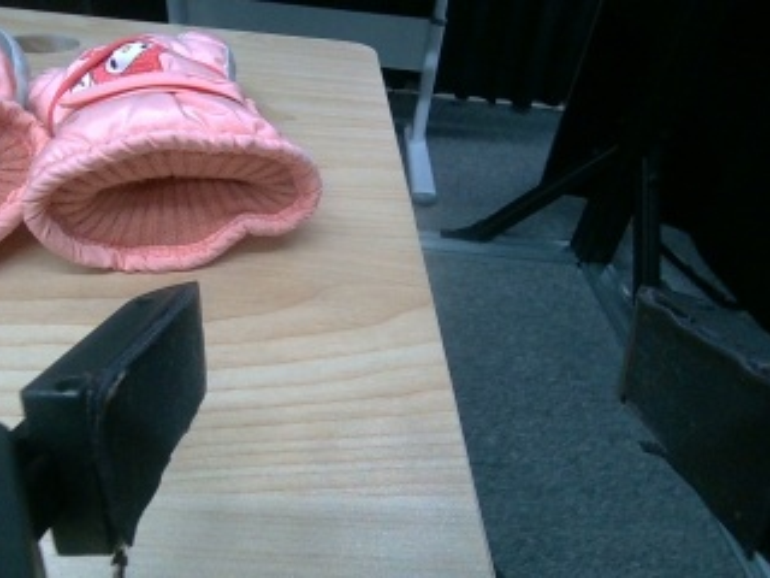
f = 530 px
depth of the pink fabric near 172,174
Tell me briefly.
About 17.5cm.

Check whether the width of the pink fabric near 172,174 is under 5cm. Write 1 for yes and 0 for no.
0

